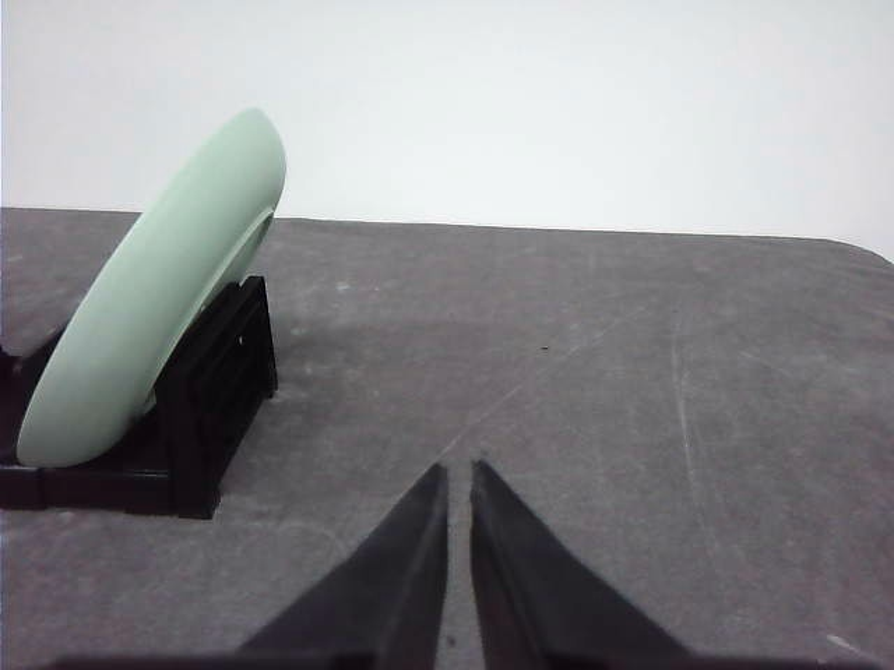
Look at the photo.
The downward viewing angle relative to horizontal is 28°.
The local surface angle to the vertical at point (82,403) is 19°.
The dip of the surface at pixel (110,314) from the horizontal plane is 87°.
